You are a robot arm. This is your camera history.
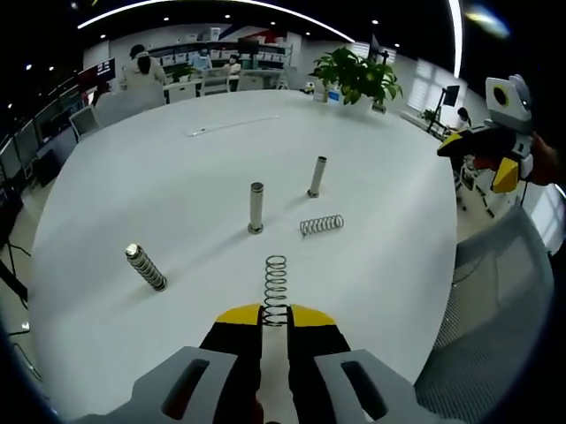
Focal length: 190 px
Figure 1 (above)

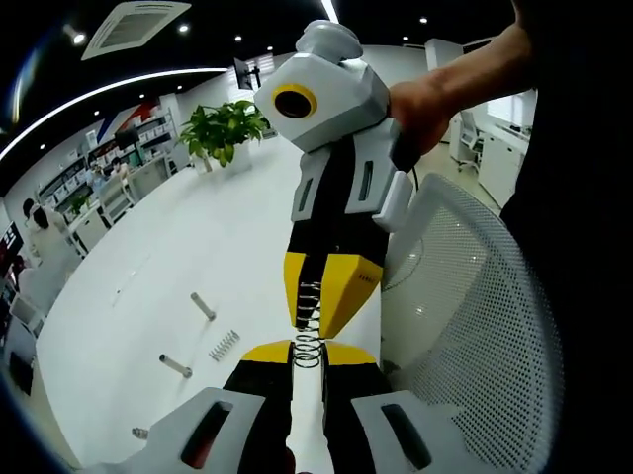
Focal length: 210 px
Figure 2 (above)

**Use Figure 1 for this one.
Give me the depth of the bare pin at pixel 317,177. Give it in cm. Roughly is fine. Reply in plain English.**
Relative to the camera, the bare pin at pixel 317,177 sits at a depth of 23 cm.

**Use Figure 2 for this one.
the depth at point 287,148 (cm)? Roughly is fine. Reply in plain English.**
Along the camera's viewing axis, point 287,148 is 99 cm out.

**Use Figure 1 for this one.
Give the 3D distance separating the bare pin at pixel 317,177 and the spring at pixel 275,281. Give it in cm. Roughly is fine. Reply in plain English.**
Measured point to point, the bare pin at pixel 317,177 and the spring at pixel 275,281 are 14 cm apart.

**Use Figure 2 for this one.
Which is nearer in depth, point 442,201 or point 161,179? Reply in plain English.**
From the camera's viewpoint, the closer of point 442,201 and point 161,179 is point 442,201.

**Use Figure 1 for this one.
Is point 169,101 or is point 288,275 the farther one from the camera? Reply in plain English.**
Between point 288,275 and point 169,101, the one that lies farther from the camera is point 169,101.

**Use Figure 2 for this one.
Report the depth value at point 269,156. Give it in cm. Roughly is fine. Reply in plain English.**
The depth of point 269,156 is 92 cm.

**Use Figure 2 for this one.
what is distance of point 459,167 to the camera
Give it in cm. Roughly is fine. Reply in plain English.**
Relative to the camera, point 459,167 sits at a depth of 242 cm.

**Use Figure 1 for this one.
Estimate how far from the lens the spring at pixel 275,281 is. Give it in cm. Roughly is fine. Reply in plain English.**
The spring at pixel 275,281 has a depth from the camera of 17 cm.

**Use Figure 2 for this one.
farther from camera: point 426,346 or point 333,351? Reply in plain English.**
Between point 333,351 and point 426,346, the one that lies farther from the camera is point 426,346.

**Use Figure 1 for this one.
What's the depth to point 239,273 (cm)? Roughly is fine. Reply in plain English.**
Point 239,273 sits 17 cm from the camera.

